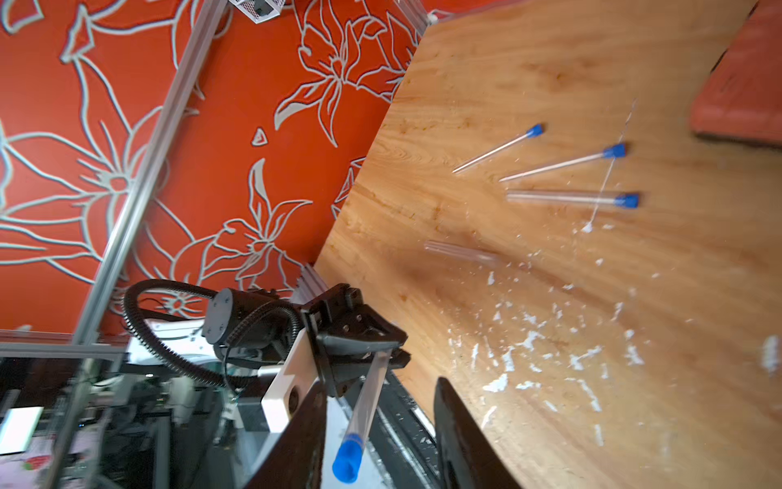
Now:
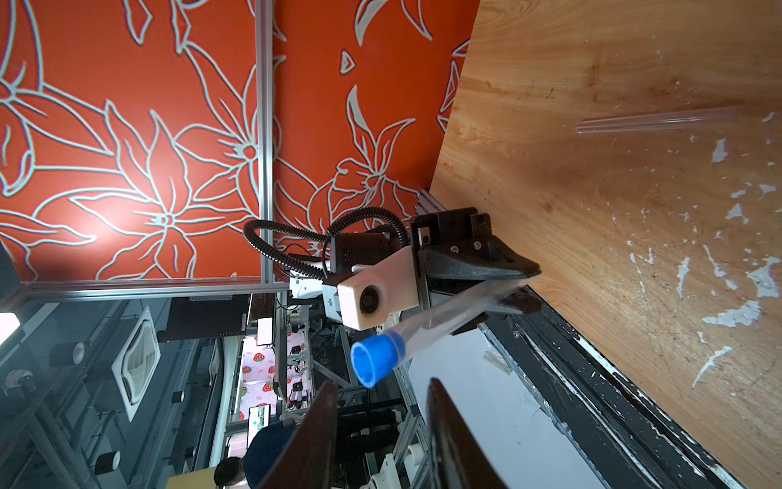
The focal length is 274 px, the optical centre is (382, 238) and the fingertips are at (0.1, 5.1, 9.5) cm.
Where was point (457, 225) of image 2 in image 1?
[340, 303]
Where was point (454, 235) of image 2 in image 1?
[338, 312]
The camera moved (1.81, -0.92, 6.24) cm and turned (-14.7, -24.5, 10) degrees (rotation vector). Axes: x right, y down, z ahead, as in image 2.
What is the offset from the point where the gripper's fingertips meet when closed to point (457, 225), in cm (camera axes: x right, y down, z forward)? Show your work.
Same point in image 1: (340, 303)
Lens distortion: small
With the camera's turn undone = (340, 303) rotated by (14.7, 24.5, -10) degrees = (465, 228)
Parallax in x = 465 − 457 = 8 px, too small to triangulate
Depth by eye ≈ 22.3 cm
Right of the camera = (x − centre x) × depth ÷ focal length = (457 − 382) × 22.3 ÷ 274 = 6.1 cm
Down from the camera = (y − centre y) × depth ÷ focal length = (225 − 238) × 22.3 ÷ 274 = -1.1 cm
From the fingertips = (right, down, depth) − fingertips = (6.1, -1.1, 22.3) − (0.1, 5.1, 9.5) = (6.0, -6.2, 12.8) cm
Between the fingers? no
